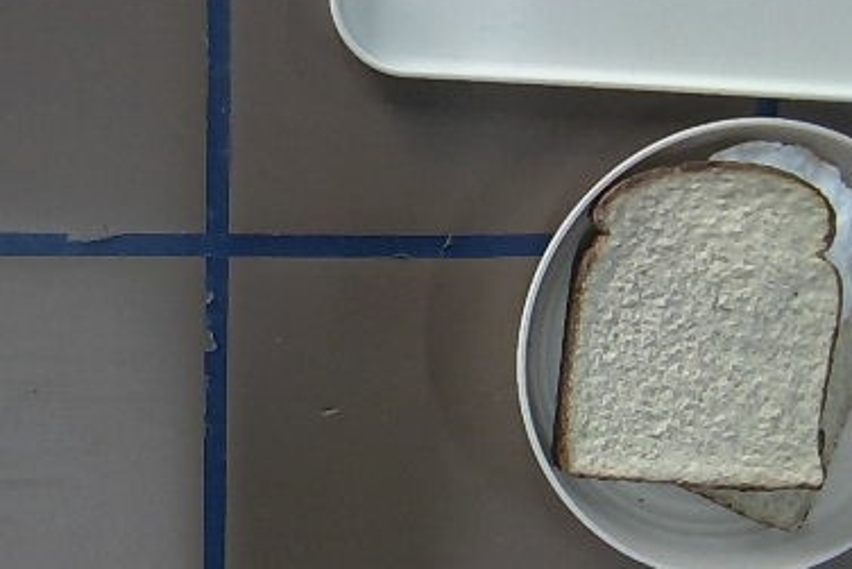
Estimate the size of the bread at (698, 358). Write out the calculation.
Real size ≈ 14.0 cm
Edges: (687, 483), (717, 165)
Size in pixels = √((717 - 687)² + (483 - 165)²) = 319 px
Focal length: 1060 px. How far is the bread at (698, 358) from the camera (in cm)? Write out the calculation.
Distance = focal length · real size / size in pixels = 1060 · 14.0 / 319 = 46.5 cm
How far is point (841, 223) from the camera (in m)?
0.442
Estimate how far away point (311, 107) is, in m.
0.457
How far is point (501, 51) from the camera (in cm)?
45.4
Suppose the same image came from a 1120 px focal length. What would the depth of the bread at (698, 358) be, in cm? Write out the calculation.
Distance = focal length · real size / size in pixels = 1120 · 14.0 / 319 = 49.2 cm
